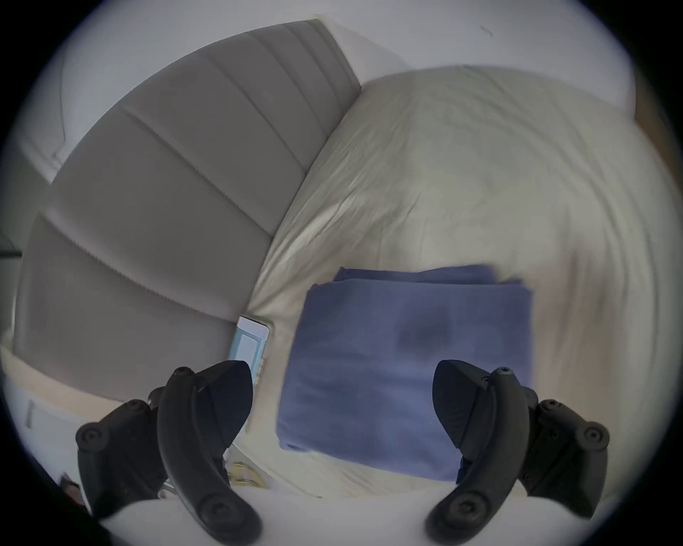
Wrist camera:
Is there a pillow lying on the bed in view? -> No, there is no pillow in view on the bed.
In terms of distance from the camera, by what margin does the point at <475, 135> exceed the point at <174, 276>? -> ~52 mm
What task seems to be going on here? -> Folding cloth on a bed
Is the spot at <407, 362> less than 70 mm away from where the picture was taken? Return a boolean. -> false
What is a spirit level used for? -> It is used to check whether a surface is perfectly horizontal or vertical.
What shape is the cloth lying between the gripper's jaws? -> It is roughly rectangular.
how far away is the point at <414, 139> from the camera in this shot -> ~294 mm
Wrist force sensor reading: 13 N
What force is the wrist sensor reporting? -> The wrist sensor is reporting 13 N.
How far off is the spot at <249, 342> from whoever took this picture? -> ~245 mm
